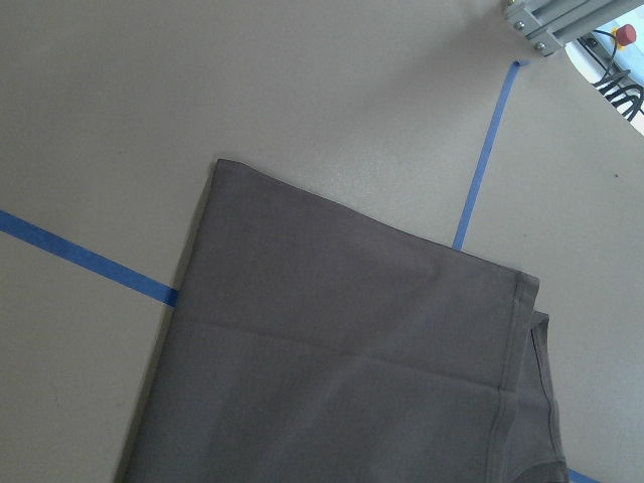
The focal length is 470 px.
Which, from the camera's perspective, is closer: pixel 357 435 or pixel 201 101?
pixel 201 101

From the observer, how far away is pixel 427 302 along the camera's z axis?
1.254 ft

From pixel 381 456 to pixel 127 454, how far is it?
0.178 metres

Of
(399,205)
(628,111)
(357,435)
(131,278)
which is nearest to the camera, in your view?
(131,278)

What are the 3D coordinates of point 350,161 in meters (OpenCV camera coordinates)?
(0.022, -0.064, 0.362)

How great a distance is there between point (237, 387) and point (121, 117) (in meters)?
0.184

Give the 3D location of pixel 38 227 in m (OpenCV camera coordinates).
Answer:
(-0.157, -0.009, 0.258)

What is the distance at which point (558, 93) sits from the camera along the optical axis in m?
0.498

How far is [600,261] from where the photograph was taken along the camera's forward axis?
19.73 inches

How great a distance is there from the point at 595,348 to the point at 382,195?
295 mm

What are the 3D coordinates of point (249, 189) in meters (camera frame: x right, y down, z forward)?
(-0.050, -0.037, 0.316)

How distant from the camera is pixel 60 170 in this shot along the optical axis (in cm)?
26.7

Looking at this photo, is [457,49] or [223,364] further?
[457,49]

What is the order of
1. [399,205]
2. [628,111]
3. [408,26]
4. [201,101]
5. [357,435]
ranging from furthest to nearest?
1. [628,111]
2. [408,26]
3. [399,205]
4. [357,435]
5. [201,101]

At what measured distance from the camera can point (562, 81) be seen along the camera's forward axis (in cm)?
50.3

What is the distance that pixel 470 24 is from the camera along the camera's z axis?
44.2cm

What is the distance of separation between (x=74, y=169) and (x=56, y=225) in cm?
3.4

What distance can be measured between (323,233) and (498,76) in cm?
25.6

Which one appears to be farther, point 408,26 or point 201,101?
point 408,26

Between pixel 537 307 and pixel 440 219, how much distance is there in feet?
0.460

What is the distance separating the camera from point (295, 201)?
333 millimetres

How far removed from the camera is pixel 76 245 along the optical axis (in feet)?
0.874

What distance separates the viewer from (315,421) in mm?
323
